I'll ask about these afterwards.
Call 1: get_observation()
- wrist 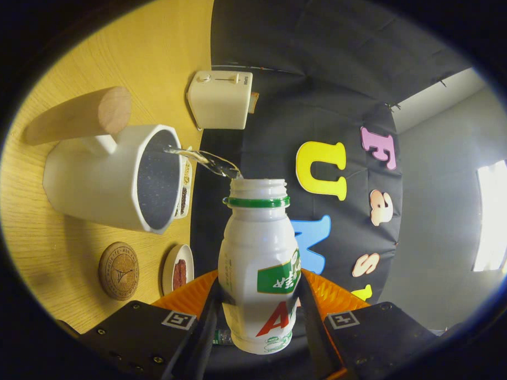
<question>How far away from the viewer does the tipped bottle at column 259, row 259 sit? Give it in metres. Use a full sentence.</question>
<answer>The camera depth at the tipped bottle at column 259, row 259 is 0.094 metres.</answer>
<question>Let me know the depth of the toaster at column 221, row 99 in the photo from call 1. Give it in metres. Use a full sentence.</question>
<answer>The distance between the lens and the toaster at column 221, row 99 in the photo from call 1 is 0.398 metres.</answer>
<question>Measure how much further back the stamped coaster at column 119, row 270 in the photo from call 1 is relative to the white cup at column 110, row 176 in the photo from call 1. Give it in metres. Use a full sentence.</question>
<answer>Behind the white cup at column 110, row 176 in the photo from call 1, at a greater camera distance, sits the stamped coaster at column 119, row 270 in the photo from call 1, by 0.076 metres.</answer>
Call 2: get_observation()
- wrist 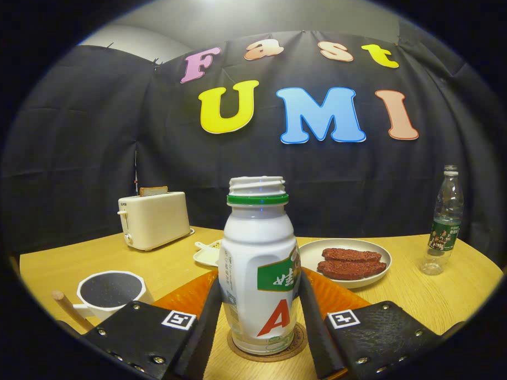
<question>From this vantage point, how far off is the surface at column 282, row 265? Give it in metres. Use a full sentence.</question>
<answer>The surface at column 282, row 265 sits 0.094 metres from the camera.</answer>
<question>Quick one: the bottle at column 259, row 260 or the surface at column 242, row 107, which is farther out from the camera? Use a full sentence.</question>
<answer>In this photo, of the surface at column 242, row 107 and the bottle at column 259, row 260, the more distant one is the surface at column 242, row 107.</answer>
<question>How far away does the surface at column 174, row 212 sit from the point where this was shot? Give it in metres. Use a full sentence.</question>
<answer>From the viewpoint of this photo, the surface at column 174, row 212 is 0.533 metres away.</answer>
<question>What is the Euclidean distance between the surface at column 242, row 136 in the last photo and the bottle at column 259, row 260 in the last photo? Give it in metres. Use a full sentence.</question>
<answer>The surface at column 242, row 136 in the last photo and the bottle at column 259, row 260 in the last photo are 0.696 metres apart.</answer>
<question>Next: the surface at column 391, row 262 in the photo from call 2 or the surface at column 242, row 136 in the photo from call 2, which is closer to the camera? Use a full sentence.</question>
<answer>Comparing the surface at column 391, row 262 in the photo from call 2 and the surface at column 242, row 136 in the photo from call 2, the smaller distance from the camera belongs to the surface at column 391, row 262 in the photo from call 2.</answer>
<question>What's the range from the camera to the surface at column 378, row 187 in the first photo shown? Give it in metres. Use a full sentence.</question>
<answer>From the lens, the surface at column 378, row 187 in the first photo shown is about 0.889 metres away.</answer>
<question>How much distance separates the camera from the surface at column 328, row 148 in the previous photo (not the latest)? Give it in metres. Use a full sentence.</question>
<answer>The surface at column 328, row 148 in the previous photo (not the latest) has a depth from the camera of 0.852 metres.</answer>
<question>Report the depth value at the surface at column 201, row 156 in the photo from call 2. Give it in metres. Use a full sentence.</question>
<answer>The z-distance from the camera to the surface at column 201, row 156 in the photo from call 2 is 0.796 metres.</answer>
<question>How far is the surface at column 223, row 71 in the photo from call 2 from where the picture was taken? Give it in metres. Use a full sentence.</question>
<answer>Along the camera's viewing axis, the surface at column 223, row 71 in the photo from call 2 is 0.750 metres out.</answer>
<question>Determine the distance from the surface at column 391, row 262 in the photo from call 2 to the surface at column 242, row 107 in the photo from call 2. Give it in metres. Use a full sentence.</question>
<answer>The surface at column 242, row 107 in the photo from call 2 lies at a distance from the surface at column 391, row 262 in the photo from call 2 of about 0.797 metres.</answer>
